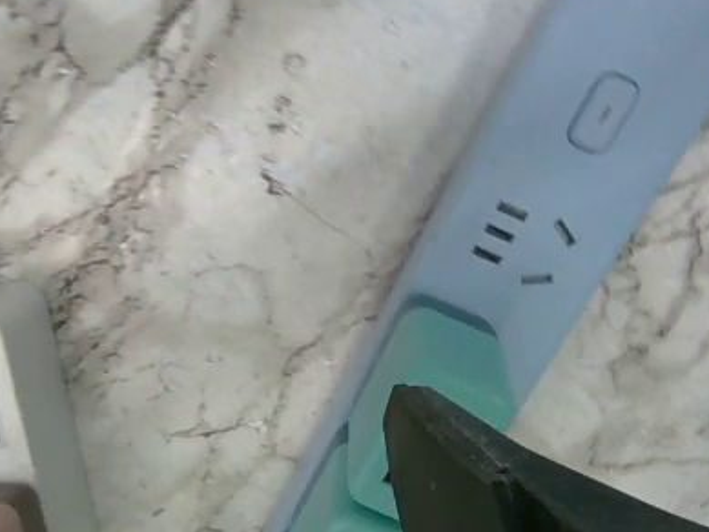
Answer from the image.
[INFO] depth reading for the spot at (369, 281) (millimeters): 247
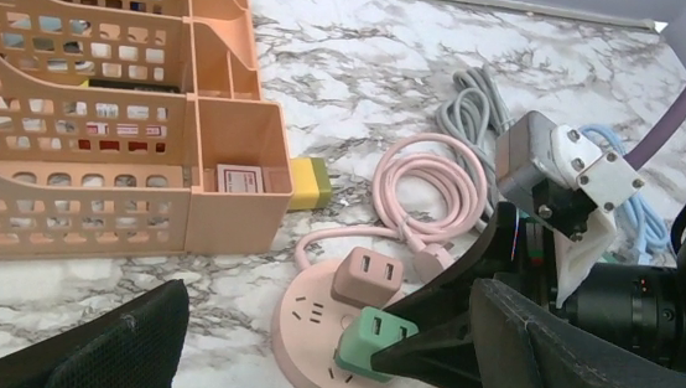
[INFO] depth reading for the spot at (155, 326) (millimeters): 123
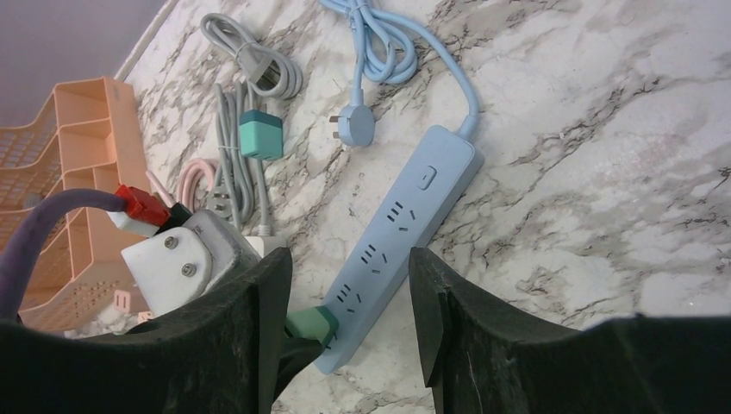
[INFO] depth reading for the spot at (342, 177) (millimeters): 364
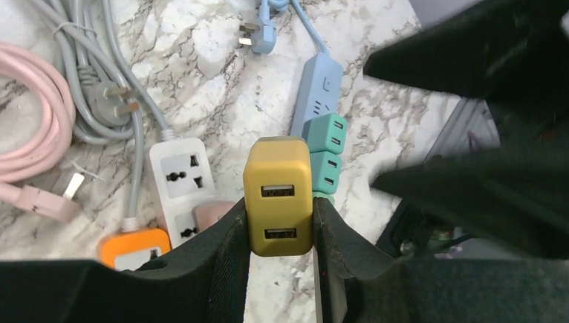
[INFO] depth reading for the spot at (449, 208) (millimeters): 125
